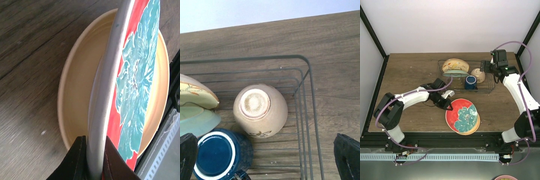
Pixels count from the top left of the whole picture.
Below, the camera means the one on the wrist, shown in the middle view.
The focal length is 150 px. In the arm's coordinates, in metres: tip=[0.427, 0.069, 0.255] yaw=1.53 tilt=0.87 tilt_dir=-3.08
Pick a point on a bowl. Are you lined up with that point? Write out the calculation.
Bowl: at (260, 108)
Spot straight below the gripper: (278, 151)
Offset right in the image ≈ -0.028 m
Offset up in the image ≈ 0.071 m
Image right, in the arm's axes = (cos(yaw), sin(yaw)) = (cos(1.53), sin(1.53)) = (0.041, 0.999)
Image up, in the arm's axes = (-sin(yaw), cos(yaw)) = (-0.999, 0.041)
Move = offset right * image right + offset up * image up = -0.028 * (0.041, 0.999) + 0.071 * (-0.999, 0.041) = (-0.072, -0.025) m
Target = tip + move = (0.427, 0.069) + (-0.072, -0.025) = (0.355, 0.044) m
Distance to move = sqrt((-0.072)^2 + (-0.025)^2) = 0.076 m
Lined up (within 0.02 m)? 0.076 >= 0.02, so no
